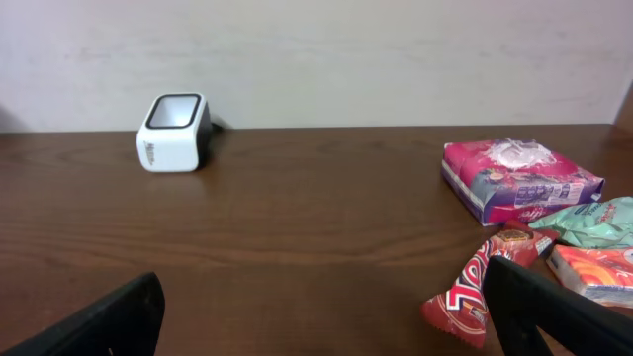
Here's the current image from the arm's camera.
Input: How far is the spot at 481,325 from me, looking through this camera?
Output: about 23.1 centimetres
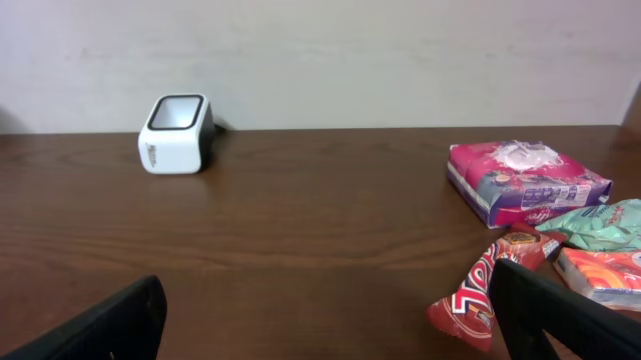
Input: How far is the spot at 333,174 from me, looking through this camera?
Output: about 47.3 centimetres
